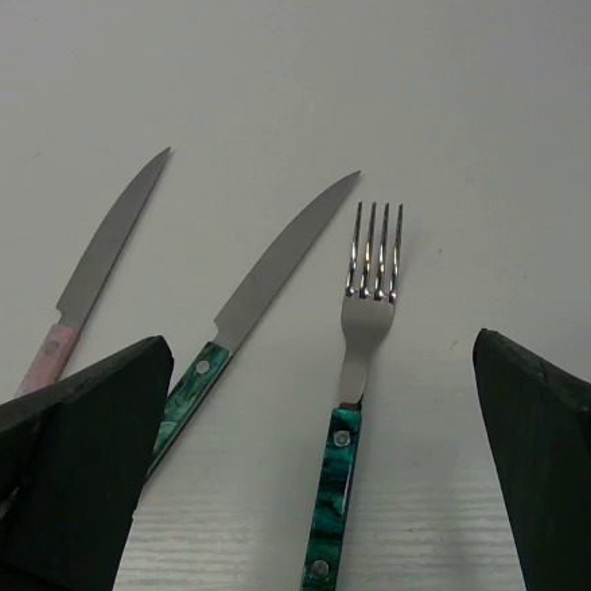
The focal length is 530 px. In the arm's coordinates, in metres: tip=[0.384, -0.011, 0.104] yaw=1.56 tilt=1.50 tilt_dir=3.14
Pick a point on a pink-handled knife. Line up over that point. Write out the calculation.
Pink-handled knife: at (94, 261)
Spot straight below the gripper: (343, 439)
Offset right in the picture ≈ -0.126 m
Offset up in the picture ≈ 0.094 m
Picture right, in the arm's axes = (cos(yaw), sin(yaw)) = (cos(1.56), sin(1.56)) = (0.011, 1.000)
Picture up, in the arm's axes = (-sin(yaw), cos(yaw)) = (-1.000, 0.011)
Move = offset right * picture right + offset up * picture up = -0.126 * (0.011, 1.000) + 0.094 * (-1.000, 0.011) = (-0.095, -0.125) m
Goal = tip + move = (0.384, -0.011) + (-0.095, -0.125) = (0.289, -0.136) m
Distance to move = sqrt((-0.095)^2 + (-0.125)^2) = 0.157 m
Already lined up (within 0.02 m)? 0.157 >= 0.02, so no
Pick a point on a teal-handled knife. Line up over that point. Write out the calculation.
Teal-handled knife: at (256, 290)
Spot straight below the gripper: (343, 439)
Offset right in the picture ≈ -0.041 m
Offset up in the picture ≈ 0.074 m
Picture right, in the arm's axes = (cos(yaw), sin(yaw)) = (cos(1.56), sin(1.56)) = (0.011, 1.000)
Picture up, in the arm's axes = (-sin(yaw), cos(yaw)) = (-1.000, 0.011)
Move = offset right * picture right + offset up * picture up = -0.041 * (0.011, 1.000) + 0.074 * (-1.000, 0.011) = (-0.074, -0.040) m
Goal = tip + move = (0.384, -0.011) + (-0.074, -0.040) = (0.310, -0.051) m
Distance to move = sqrt((-0.074)^2 + (-0.040)^2) = 0.084 m
Already lined up (within 0.02 m)? 0.084 >= 0.02, so no
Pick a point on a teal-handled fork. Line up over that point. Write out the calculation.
Teal-handled fork: at (364, 315)
Spot straight below the gripper: (343, 439)
Offset right in the picture ≈ 0.010 m
Offset up in the picture ≈ 0.058 m
Picture right, in the arm's axes = (cos(yaw), sin(yaw)) = (cos(1.56), sin(1.56)) = (0.011, 1.000)
Picture up, in the arm's axes = (-sin(yaw), cos(yaw)) = (-1.000, 0.011)
Move = offset right * picture right + offset up * picture up = 0.010 * (0.011, 1.000) + 0.058 * (-1.000, 0.011) = (-0.058, 0.011) m
Goal = tip + move = (0.384, -0.011) + (-0.058, 0.011) = (0.326, 0.000) m
Distance to move = sqrt((-0.058)^2 + 0.011^2) = 0.059 m
Already lined up (within 0.02 m)? 0.059 >= 0.02, so no
